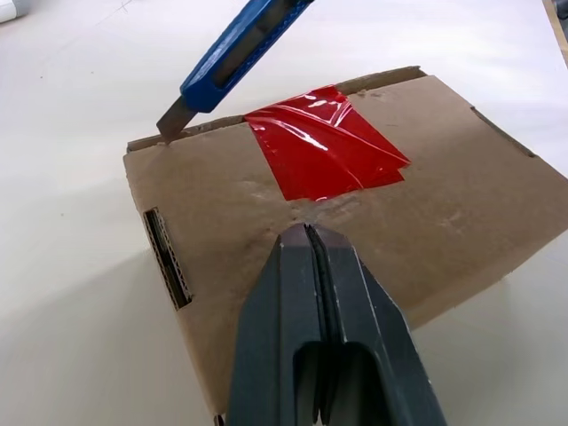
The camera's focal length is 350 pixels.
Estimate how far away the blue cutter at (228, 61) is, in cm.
10.8
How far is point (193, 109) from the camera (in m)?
0.12
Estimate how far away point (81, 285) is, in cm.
14.9
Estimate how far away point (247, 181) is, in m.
0.12
